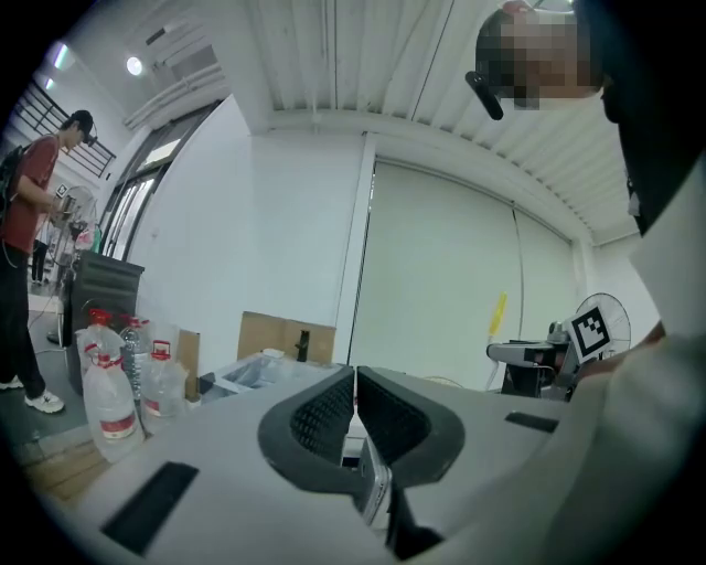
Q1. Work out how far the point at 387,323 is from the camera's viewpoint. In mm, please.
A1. About 1197 millimetres.

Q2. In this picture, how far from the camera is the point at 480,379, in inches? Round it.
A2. Looks like 46 inches.

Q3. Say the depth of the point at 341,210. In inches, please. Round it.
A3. Roughly 45 inches.

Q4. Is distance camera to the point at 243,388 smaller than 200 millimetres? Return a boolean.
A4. False

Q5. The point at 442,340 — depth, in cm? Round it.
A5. Estimated at 120 centimetres.

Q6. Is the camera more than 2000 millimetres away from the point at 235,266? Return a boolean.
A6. False

